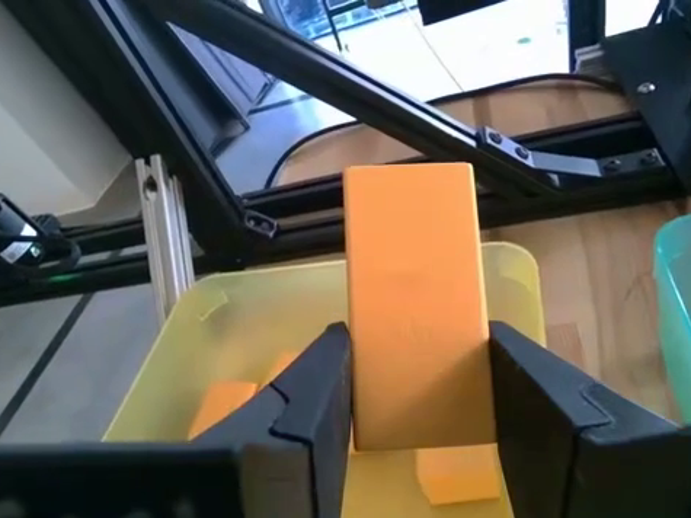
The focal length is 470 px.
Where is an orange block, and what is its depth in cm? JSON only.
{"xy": [418, 315], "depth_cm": 10.0}
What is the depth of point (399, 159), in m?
0.416
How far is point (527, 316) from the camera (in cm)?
19.5
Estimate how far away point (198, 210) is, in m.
0.330
